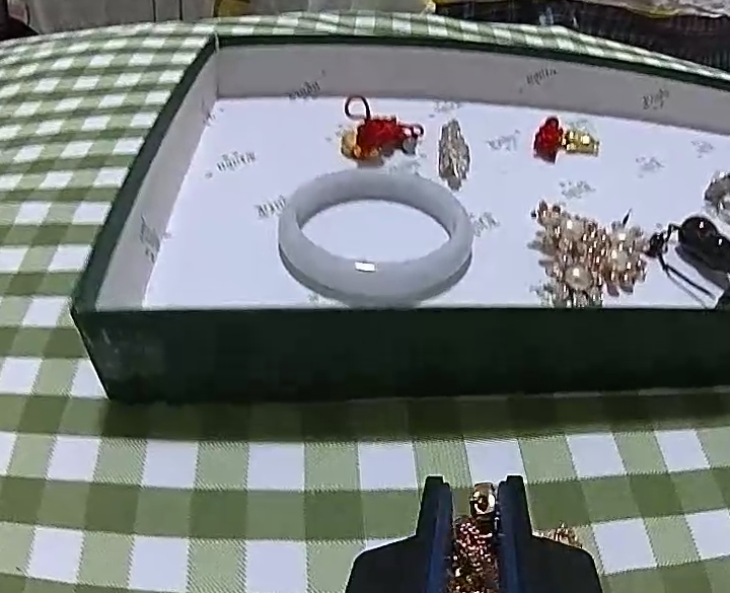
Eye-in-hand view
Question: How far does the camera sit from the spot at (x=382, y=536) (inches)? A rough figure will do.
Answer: I'd estimate 6 inches.

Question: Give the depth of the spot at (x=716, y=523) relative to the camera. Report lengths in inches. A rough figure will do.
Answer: The camera is 6 inches from the spot at (x=716, y=523).

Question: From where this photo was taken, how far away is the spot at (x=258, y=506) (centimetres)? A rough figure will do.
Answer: 15 centimetres or so.

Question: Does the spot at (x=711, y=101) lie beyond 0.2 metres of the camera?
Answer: yes

